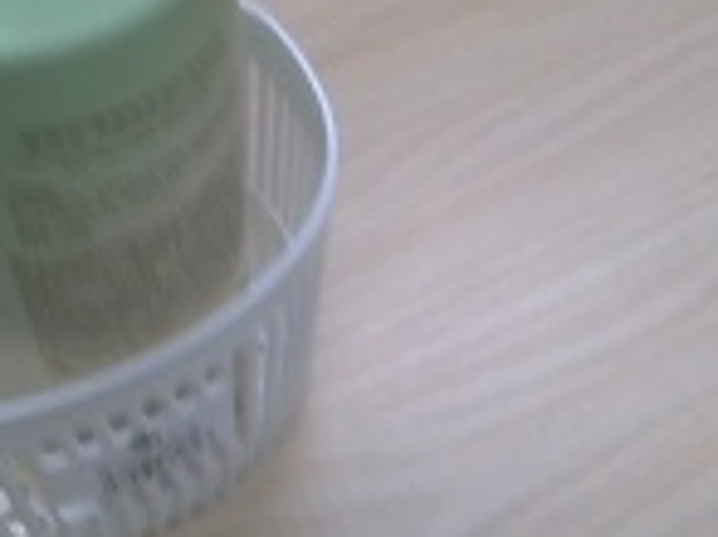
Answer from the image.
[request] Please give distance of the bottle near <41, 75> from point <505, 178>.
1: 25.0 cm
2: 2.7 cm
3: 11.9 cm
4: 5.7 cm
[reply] 1
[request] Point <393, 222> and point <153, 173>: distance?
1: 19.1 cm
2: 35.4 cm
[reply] 1
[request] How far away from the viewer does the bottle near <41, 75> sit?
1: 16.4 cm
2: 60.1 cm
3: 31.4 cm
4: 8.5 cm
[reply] 1
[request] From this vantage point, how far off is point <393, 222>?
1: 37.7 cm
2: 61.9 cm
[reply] 1
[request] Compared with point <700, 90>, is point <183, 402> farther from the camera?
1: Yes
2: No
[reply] 2
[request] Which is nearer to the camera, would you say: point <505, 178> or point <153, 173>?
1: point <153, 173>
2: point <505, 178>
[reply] 1
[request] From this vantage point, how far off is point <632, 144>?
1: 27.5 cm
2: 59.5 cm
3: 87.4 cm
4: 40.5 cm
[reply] 4
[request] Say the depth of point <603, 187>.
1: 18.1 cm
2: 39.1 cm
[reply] 2
